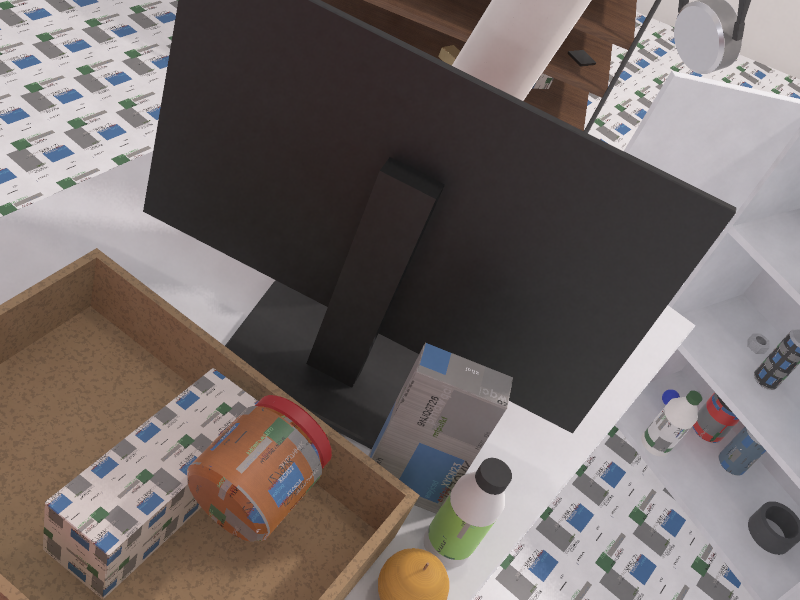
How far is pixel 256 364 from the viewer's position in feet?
3.296

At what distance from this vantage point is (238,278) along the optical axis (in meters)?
1.094

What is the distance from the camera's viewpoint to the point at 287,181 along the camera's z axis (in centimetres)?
92.1

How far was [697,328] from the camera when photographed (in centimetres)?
200.5

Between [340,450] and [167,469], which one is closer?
[167,469]

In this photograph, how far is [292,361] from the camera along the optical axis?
1.022m

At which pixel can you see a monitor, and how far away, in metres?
(409, 214), 0.859 metres

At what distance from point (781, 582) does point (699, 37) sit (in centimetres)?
128.7

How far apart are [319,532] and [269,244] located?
0.947 feet

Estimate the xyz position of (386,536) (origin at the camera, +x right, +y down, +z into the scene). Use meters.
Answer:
(-0.012, 0.205, 0.841)

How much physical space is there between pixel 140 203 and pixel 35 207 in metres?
0.116

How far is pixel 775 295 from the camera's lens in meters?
2.071

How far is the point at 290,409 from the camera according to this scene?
80.5cm

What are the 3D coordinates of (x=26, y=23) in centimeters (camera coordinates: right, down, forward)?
(-95.6, -70.8, 247.9)

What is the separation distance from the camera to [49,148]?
7.196 feet

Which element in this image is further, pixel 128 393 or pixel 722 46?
pixel 722 46

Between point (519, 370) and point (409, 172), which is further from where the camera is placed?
point (519, 370)

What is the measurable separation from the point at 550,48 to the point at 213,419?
0.483m
